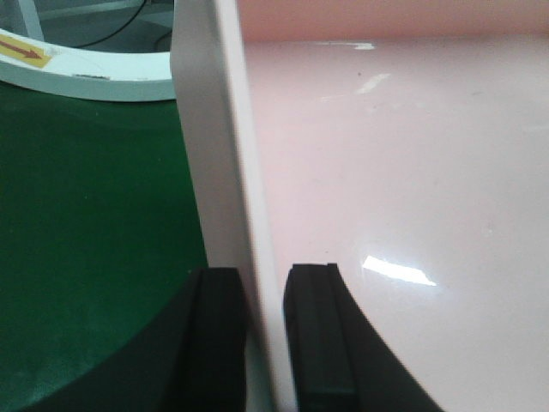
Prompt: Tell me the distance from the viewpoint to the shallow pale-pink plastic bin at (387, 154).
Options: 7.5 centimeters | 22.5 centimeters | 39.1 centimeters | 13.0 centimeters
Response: 22.5 centimeters

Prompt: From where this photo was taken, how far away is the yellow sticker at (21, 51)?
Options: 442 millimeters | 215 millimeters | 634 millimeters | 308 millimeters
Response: 442 millimeters

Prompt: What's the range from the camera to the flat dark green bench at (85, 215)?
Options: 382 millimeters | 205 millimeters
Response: 382 millimeters

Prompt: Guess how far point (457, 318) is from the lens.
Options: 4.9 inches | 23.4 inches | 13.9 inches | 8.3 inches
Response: 8.3 inches

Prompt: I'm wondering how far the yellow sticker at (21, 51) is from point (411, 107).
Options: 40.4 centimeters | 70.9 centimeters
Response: 40.4 centimeters

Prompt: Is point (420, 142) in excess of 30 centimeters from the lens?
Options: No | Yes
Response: No

